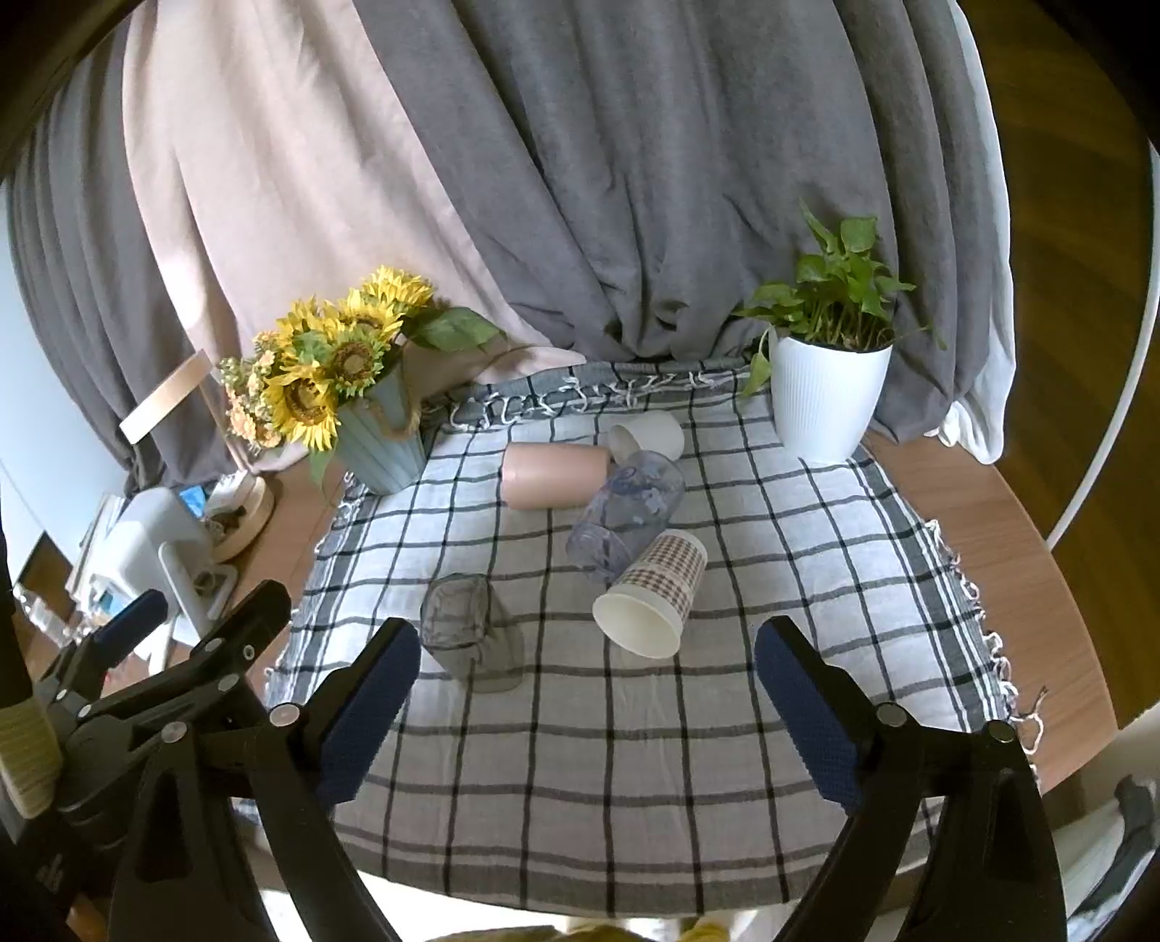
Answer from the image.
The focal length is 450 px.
After exchanging the two side halves of this picture, would the right half contain the white potted plant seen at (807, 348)?
No.
If the photo were read like a map with north at the top, which of the white cup seen at (654, 430) or the patterned paper cup seen at (642, 613) would be further north?
The white cup.
If x were measured rightward from the left edge, which of the white potted plant and the image centre would have the higher x, the object or the centre?
The object.
Dragging both straight at the camera, does the patterned paper cup seen at (642, 613) reach it after the white cup seen at (654, 430)?
No.
